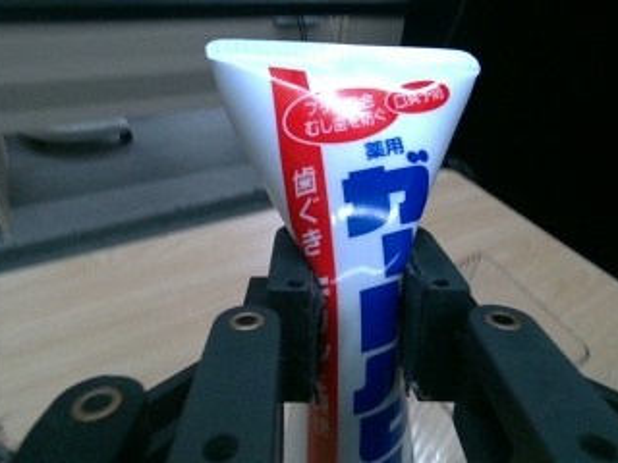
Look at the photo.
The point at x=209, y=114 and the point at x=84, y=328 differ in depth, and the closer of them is the point at x=84, y=328.
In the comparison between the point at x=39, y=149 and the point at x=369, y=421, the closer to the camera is the point at x=369, y=421.
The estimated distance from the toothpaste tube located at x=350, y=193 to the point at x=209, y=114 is 226.0 centimeters.
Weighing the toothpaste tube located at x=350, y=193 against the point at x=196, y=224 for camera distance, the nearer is the toothpaste tube located at x=350, y=193.
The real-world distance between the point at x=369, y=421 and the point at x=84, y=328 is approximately 33.4 centimeters.
